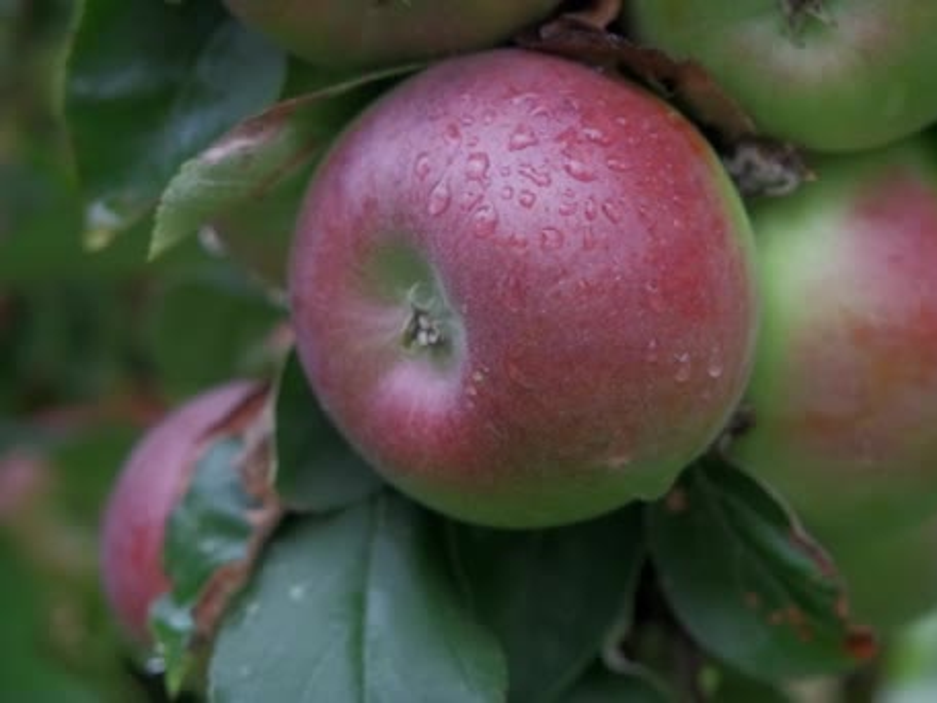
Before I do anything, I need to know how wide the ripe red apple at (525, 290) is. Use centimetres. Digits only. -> 7.2
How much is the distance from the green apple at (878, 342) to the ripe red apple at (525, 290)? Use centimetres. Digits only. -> 7.5
